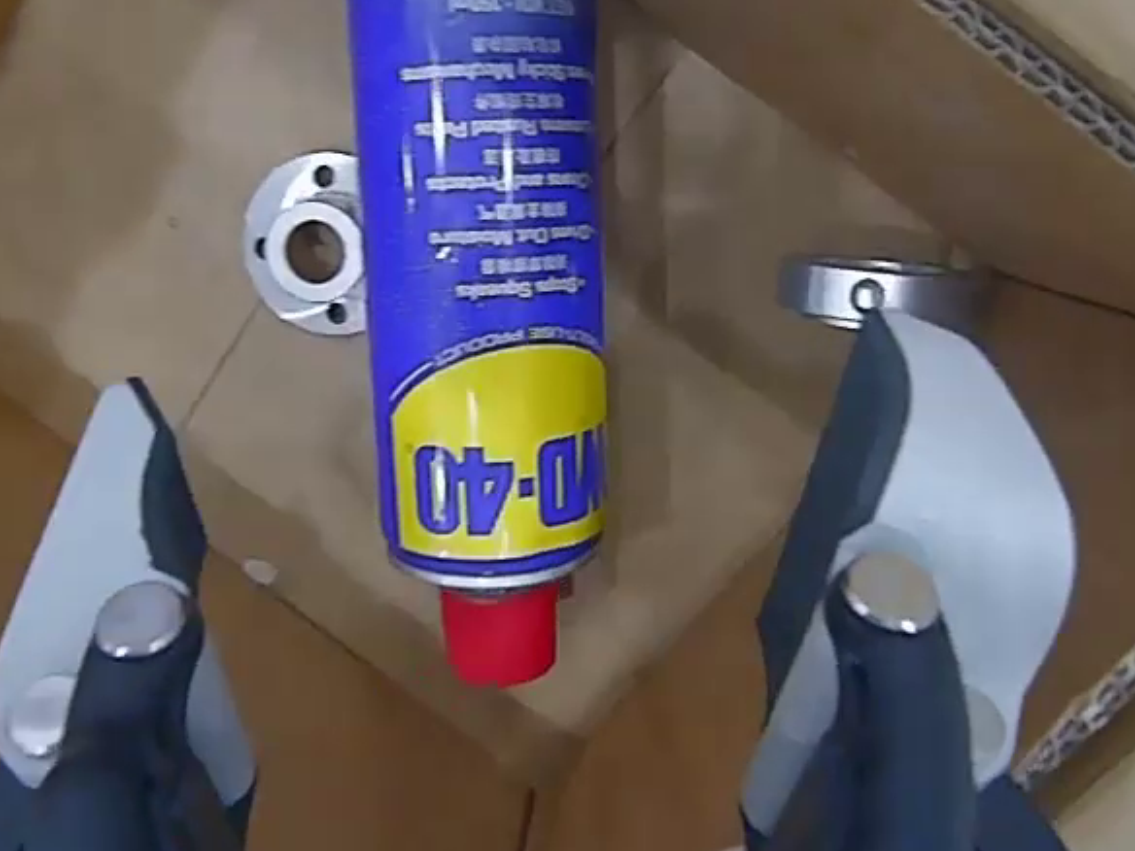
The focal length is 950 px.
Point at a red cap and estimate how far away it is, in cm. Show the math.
Location: (502, 636)
Edges: (446, 640), (556, 634)
Apparent span = √((556 - 446)² + (640 - 634)²) = 110 px
Actual span ≈ 3.1 cm
Distance = focal length × actual span / apparent span = 950 × 3.1 / 110 = 26.8 cm
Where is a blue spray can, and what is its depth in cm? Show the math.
Location: (486, 286)
Edges: (365, 317), (606, 304)
Apparent span = √((606 - 365)² + (317 - 304)²) = 241 px
Actual span ≈ 6.2 cm
Distance = focal length × actual span / apparent span = 950 × 6.2 / 241 = 24.4 cm
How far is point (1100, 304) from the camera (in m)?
0.204
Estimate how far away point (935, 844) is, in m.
0.067
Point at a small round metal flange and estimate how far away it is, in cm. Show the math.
Location: (308, 249)
Edges: (296, 157), (308, 332)
Apparent span = √((308 - 296)² + (332 - 157)²) = 175 px
Actual span ≈ 5.4 cm
Distance = focal length × actual span / apparent span = 950 × 5.4 / 175 = 29.3 cm
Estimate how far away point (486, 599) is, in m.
0.254
